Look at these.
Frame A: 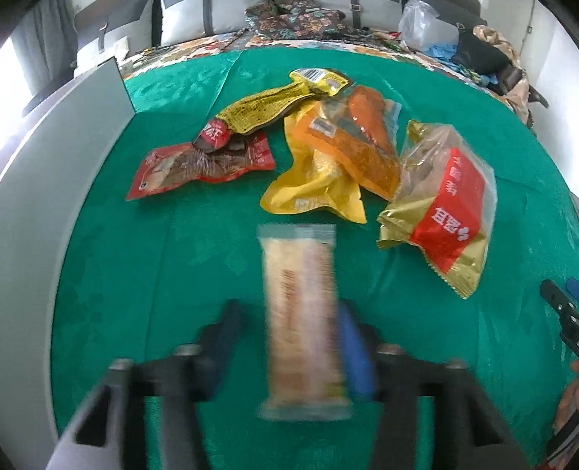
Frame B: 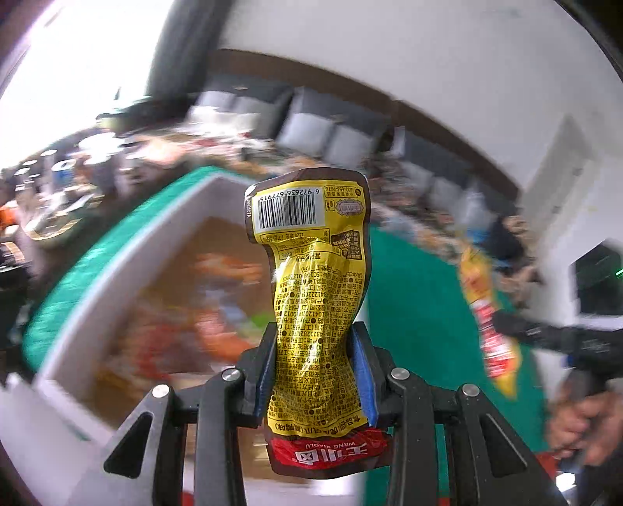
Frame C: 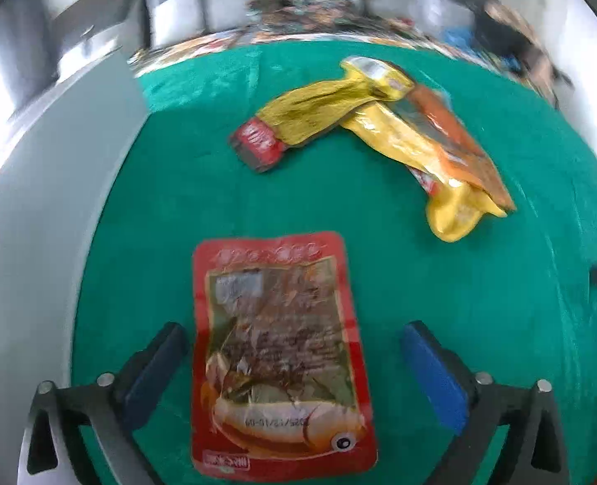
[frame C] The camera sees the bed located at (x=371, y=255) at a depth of 14 cm.
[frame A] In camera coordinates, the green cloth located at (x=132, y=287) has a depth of 13 cm.
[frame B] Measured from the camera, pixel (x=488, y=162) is 132 cm away.
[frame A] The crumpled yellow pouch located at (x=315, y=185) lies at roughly 14 cm from the camera.
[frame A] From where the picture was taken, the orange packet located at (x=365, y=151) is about 16 cm away.
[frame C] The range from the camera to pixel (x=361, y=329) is 11 cm.
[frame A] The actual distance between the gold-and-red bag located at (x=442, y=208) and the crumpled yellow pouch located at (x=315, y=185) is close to 8 cm.
